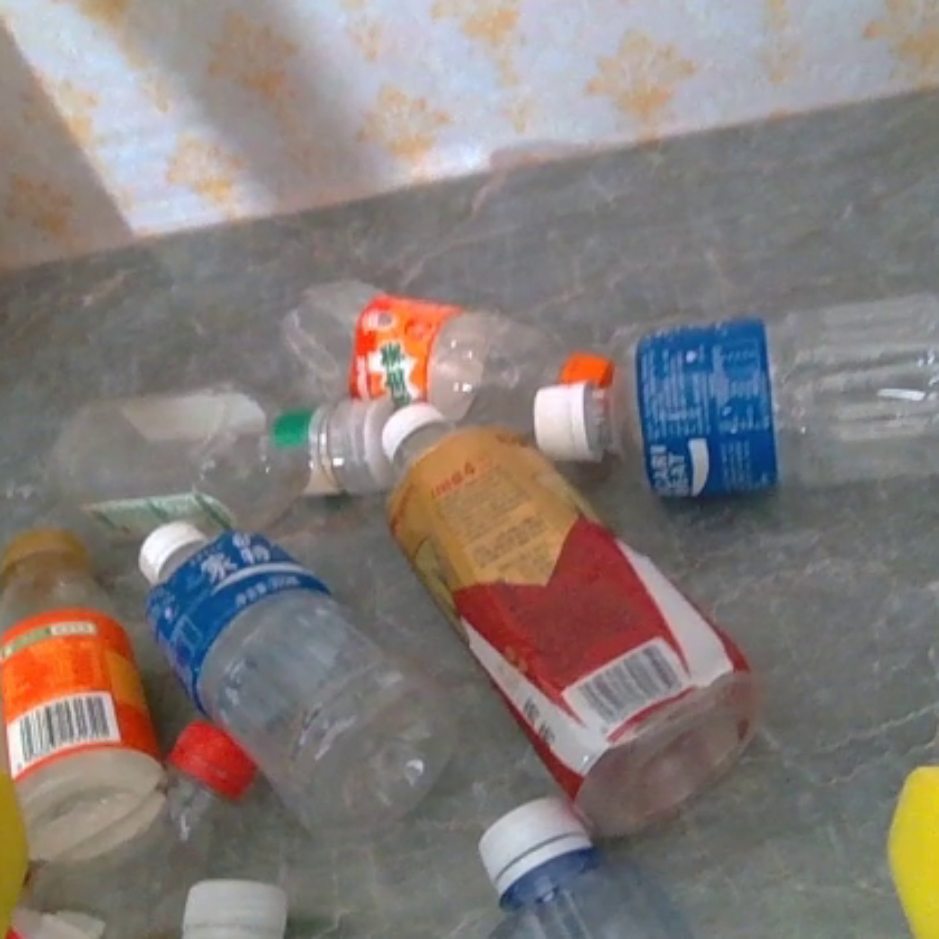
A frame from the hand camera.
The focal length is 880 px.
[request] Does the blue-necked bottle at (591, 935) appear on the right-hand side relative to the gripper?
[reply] Yes
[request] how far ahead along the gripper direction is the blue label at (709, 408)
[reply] Approx. 8.6 inches.
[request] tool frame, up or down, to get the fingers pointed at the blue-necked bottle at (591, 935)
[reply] Down.
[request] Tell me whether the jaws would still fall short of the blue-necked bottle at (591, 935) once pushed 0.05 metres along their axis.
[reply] Yes
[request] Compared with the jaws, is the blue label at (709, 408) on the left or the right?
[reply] right
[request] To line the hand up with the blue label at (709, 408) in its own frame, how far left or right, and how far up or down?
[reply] Right 3.5 inches / down 1.5 inches.
